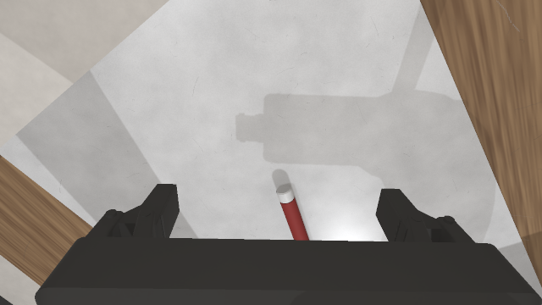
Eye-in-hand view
How far back from the lens is the spot at <14, 156> in millimetres? Format: JSON
Answer:
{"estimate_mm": 287}
Estimate how far from the lens the spot at <106, 158> is. Measure in millimetres. Format: JSON
Answer:
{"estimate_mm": 287}
From this vantage point, how far off is the marker at <291, 212> in millimetres? Format: JSON
Answer:
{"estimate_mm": 297}
